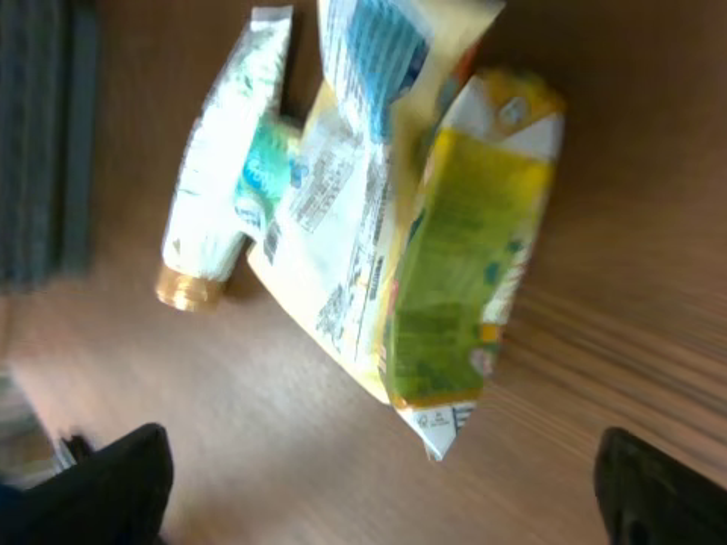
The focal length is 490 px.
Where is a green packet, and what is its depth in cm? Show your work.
Position in the image: (267, 179)
Edge pixels: (249, 235), (288, 124)
Size in the image = sqrt((288 - 249)^2 + (235 - 124)^2) = 118 px
Actual size: about 7.8 cm
Distance from the camera = focal length * actual size / size in the image = 490 * 7.8 / 118 = 32.4 cm
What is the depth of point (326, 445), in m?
0.316
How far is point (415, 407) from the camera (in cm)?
19.3
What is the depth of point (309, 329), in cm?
27.2
